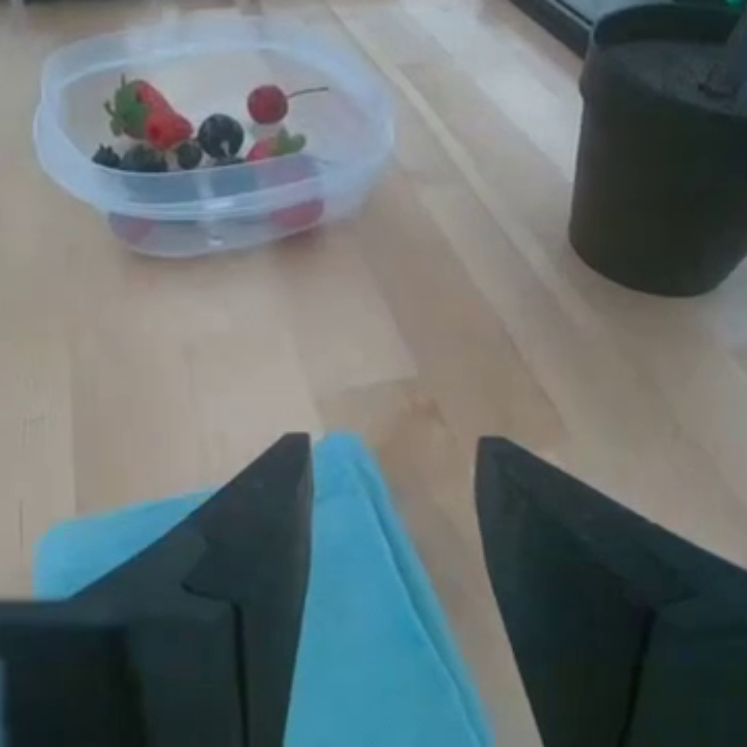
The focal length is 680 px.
- the tupperware seen at (214,142) side-to-side offset from the fingertips: left 2.9 inches
- the teal sheet seen at (364,623) in-plane TCP correction: left 0.1 inches and down 2.9 inches
- in-hand camera vertical offset from the tool axis to the tupperware seen at (214,142): up 1.8 inches
- jaw tips to the tupperware seen at (214,142) forward along the approach axis: 11.2 inches
